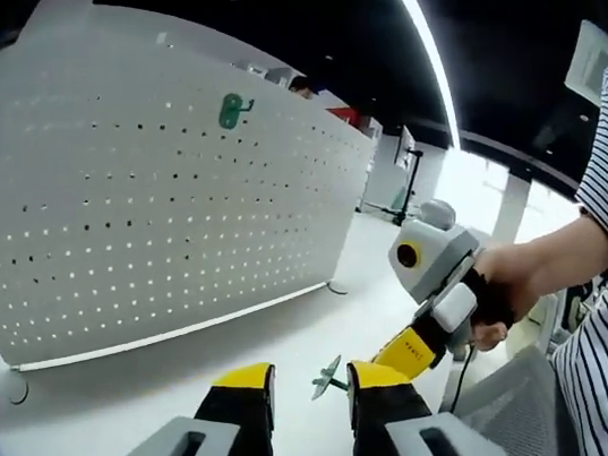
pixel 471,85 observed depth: 222.3 centimetres
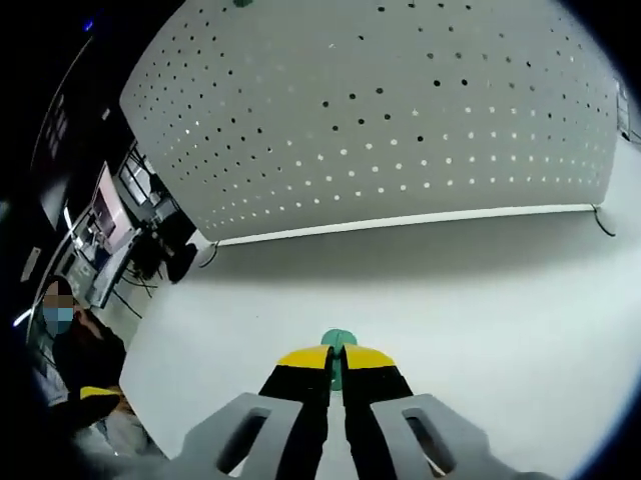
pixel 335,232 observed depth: 28.2 centimetres
